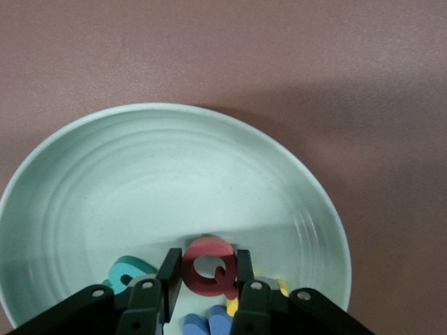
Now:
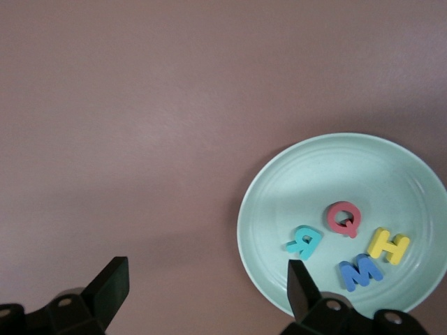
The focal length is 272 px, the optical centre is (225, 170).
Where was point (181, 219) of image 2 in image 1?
out of view
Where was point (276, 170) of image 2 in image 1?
[74, 162]
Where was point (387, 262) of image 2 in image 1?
hidden
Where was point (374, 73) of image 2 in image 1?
out of view
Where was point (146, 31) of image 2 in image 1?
out of view
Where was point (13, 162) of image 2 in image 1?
out of view
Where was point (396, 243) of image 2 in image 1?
hidden
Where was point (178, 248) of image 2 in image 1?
out of view
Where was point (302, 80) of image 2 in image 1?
out of view
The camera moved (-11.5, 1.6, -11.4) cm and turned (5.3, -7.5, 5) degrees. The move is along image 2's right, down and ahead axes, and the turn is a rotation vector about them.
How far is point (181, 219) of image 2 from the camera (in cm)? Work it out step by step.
Match in image 1: out of view, so can't triangulate
Depth by eye ~ 31.3 cm
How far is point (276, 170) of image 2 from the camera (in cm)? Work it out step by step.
Match in image 1: (74, 162)
Lens distortion: small
With the camera's turn undone = (74, 162) rotated by (-5.3, 7.5, -5) degrees = (118, 198)
Shift in x = 118 - 276 = -158 px
Pixels from centre = 118 - 225 = -107 px
Depth = (focal length * move right - pixels from centre * move ahead) / shift = (272 * (-11.5) - (-107) * (-11.4)) / (-158) = (-3128 - 1219.8) / (-158) = -4347.8 / (-158) = 27.5 cm
